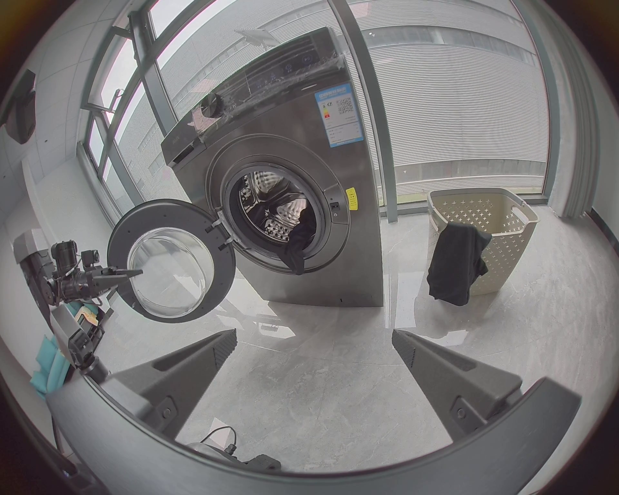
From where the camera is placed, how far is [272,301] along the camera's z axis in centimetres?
83.3

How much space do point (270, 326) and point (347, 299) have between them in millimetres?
379

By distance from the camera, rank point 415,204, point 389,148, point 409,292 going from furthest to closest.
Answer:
point 415,204 > point 389,148 > point 409,292

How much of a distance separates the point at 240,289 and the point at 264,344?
0.43m

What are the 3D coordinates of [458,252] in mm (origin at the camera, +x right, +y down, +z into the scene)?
(411, 13, 369)

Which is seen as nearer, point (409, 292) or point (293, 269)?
point (293, 269)

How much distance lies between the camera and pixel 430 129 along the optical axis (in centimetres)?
71.8

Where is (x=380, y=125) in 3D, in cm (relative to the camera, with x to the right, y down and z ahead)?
(35.7, -61.9, 69.5)

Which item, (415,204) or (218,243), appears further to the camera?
(415,204)

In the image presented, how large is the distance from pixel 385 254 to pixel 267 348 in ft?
2.40

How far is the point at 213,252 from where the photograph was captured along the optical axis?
525mm

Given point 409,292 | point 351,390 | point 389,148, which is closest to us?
point 351,390

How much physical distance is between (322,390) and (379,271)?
441 mm

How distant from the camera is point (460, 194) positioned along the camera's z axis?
495 millimetres

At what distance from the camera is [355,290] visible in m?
0.58

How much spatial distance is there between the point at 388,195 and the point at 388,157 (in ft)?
0.74

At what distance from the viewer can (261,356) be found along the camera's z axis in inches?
24.16

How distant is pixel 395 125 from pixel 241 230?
3.241ft

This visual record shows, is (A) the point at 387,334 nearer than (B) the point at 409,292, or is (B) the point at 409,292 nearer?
(A) the point at 387,334

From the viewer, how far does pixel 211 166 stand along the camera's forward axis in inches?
15.72

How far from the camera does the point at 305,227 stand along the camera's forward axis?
0.60m

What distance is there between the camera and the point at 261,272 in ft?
2.18

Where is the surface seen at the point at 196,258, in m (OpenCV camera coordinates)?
(-0.375, 0.036, 0.492)
